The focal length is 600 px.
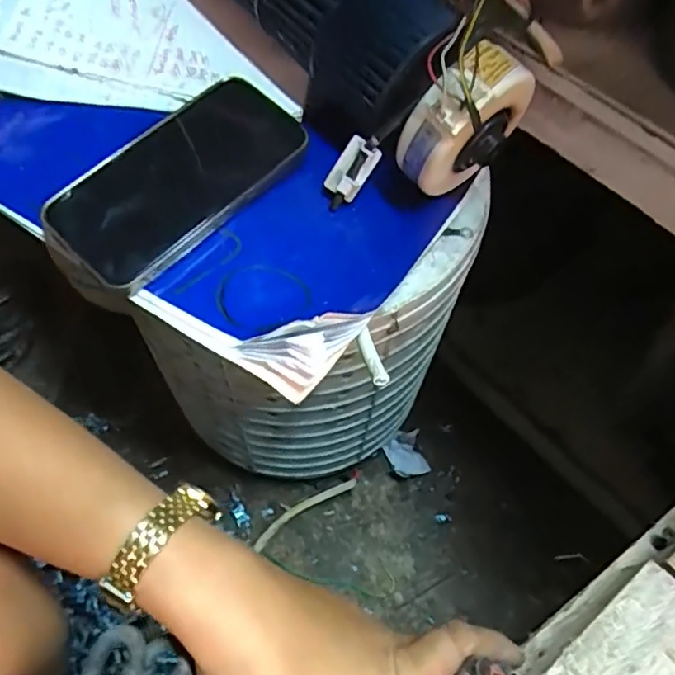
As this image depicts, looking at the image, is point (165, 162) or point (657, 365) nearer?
point (165, 162)

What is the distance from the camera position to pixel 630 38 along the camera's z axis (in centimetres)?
38.7

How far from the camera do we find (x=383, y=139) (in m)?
0.364

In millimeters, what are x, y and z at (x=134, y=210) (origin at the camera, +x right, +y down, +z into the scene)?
(-122, -77, 362)

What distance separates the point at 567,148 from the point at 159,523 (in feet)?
1.110

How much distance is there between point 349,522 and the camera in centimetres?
65.3

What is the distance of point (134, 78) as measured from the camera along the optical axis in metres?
0.409

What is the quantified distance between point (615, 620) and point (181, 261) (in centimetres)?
29.0

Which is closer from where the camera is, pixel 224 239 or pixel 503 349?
pixel 224 239

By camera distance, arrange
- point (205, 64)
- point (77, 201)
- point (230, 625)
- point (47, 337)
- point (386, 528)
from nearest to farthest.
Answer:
1. point (230, 625)
2. point (77, 201)
3. point (205, 64)
4. point (386, 528)
5. point (47, 337)

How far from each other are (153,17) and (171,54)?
1.57 inches

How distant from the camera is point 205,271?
36.1 centimetres

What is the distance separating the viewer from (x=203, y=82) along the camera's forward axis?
1.346ft

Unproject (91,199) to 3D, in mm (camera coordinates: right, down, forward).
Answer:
(-150, -84, 365)

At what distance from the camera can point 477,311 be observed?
688 millimetres

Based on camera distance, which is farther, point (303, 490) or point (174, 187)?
point (303, 490)

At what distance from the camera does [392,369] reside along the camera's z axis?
0.441 metres

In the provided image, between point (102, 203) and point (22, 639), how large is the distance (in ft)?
0.778

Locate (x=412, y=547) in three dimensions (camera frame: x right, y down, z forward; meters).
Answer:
(0.080, 0.225, 0.640)

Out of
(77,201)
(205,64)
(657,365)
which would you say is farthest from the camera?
(657,365)

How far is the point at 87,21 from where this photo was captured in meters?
0.417

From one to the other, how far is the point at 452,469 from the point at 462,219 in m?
0.373

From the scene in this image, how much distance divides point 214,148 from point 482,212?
0.597 ft
